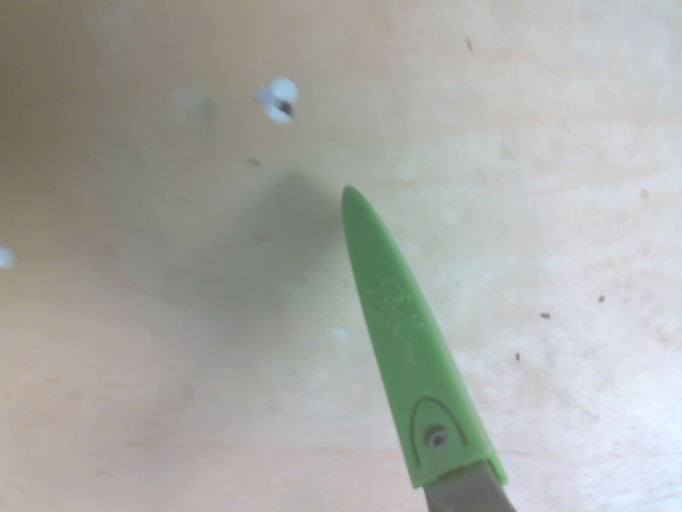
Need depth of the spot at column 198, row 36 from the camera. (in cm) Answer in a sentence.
The camera depth at the spot at column 198, row 36 is 24.0 centimetres.
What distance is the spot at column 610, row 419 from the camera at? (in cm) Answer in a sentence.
The range from the camera to the spot at column 610, row 419 is 23.8 centimetres.
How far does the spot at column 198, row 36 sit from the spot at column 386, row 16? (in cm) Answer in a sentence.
A string stretched from the spot at column 386, row 16 to the spot at column 198, row 36 would measure 7.0 centimetres.
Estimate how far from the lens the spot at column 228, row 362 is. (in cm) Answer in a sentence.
The spot at column 228, row 362 lies at roughly 23.8 centimetres from the camera.
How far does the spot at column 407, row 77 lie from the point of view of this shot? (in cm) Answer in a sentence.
The camera sees the spot at column 407, row 77 at a depth of 24.0 centimetres.
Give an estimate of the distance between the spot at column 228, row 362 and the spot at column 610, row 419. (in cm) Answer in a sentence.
The spot at column 228, row 362 and the spot at column 610, row 419 sit about 14.1 centimetres from each other.
